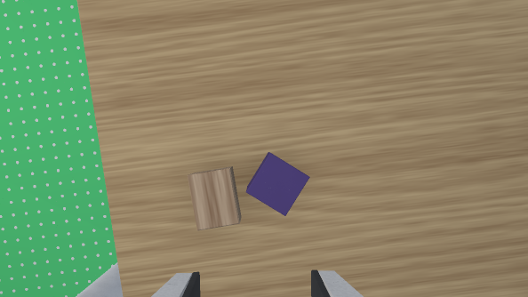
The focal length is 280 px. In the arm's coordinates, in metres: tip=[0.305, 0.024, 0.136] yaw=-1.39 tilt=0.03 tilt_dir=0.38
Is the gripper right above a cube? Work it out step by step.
Cube: at (276, 183)
Spot straight below the gripper: (256, 193)
Offset right in the image ≈ 0.019 m
Offset up in the image ≈ 0.016 m
Image right, in the arm's axes = (cos(yaw), sin(yaw)) = (cos(-1.39), sin(-1.39)) = (0.180, -0.984)
Image up, in the arm's axes = (-sin(yaw), cos(yaw)) = (0.984, 0.180)
Move = offset right * image right + offset up * image up = 0.019 * (0.180, -0.984) + 0.016 * (0.984, 0.180) = (0.019, -0.016) m
Goal = tip + move = (0.305, 0.024) + (0.019, -0.016) = (0.324, 0.008) m
Distance to move = sqrt(0.019^2 + (-0.016)^2) = 0.025 m
Lined up (within 0.02 m)? 0.025 >= 0.02, so no
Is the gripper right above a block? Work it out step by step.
Block: at (214, 198)
Spot straight below the gripper: (256, 193)
Offset right in the image ≈ -0.040 m
Offset up in the image ≈ 0.000 m
Image right, in the arm's axes = (cos(yaw), sin(yaw)) = (cos(-1.39), sin(-1.39)) = (0.180, -0.984)
Image up, in the arm's axes = (-sin(yaw), cos(yaw)) = (0.984, 0.180)
Move = offset right * image right + offset up * image up = -0.040 * (0.180, -0.984) + 0.000 * (0.984, 0.180) = (-0.007, 0.039) m
Goal = tip + move = (0.305, 0.024) + (-0.007, 0.039) = (0.298, 0.063) m
Distance to move = sqrt((-0.007)^2 + 0.039^2) = 0.040 m
Lined up (within 0.02 m)? 0.040 >= 0.02, so no
